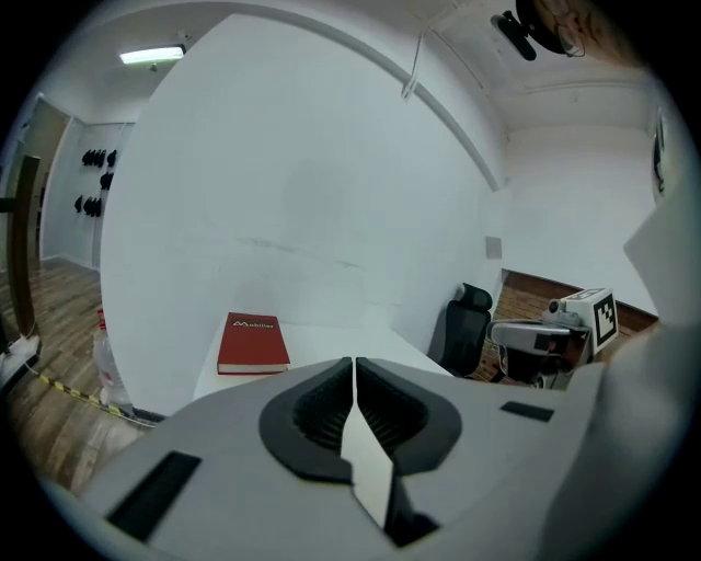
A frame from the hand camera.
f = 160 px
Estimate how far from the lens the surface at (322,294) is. 0.643 meters
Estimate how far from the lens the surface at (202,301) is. 0.443 meters
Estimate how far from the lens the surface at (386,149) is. 0.613 meters
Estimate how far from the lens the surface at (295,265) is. 0.568 meters
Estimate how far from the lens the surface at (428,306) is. 0.995 meters
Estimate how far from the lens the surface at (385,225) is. 0.699 meters
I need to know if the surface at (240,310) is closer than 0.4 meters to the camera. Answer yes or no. No
